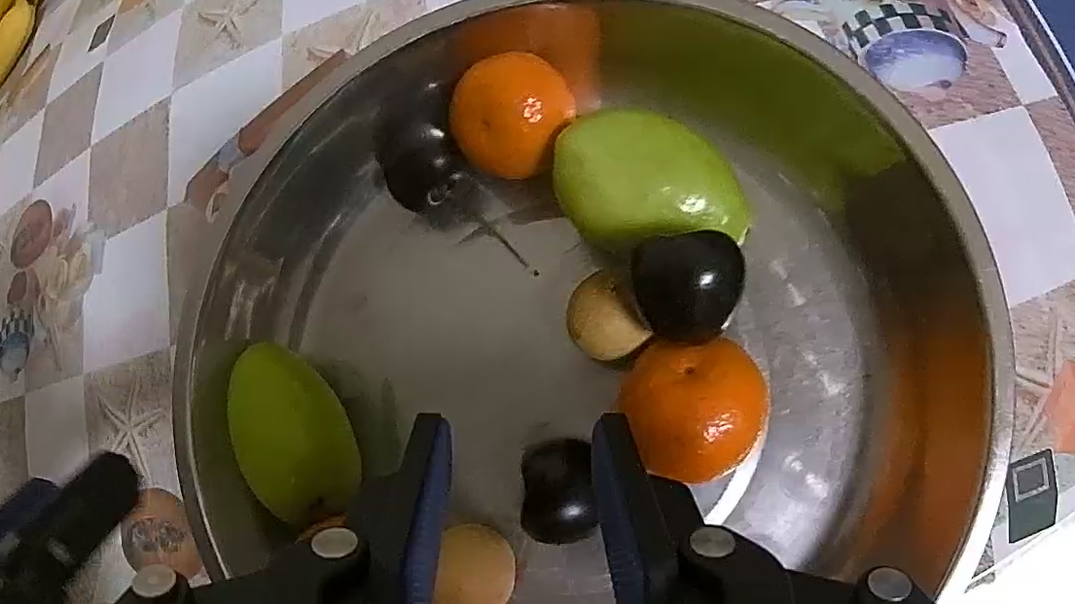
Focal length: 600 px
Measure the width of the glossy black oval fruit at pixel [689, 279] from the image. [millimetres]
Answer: 25 millimetres
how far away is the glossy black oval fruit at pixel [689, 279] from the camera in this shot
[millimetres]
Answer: 123 millimetres
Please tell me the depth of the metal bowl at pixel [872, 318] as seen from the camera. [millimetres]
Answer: 145 millimetres
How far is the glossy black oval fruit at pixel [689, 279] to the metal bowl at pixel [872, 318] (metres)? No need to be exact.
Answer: 0.07 metres
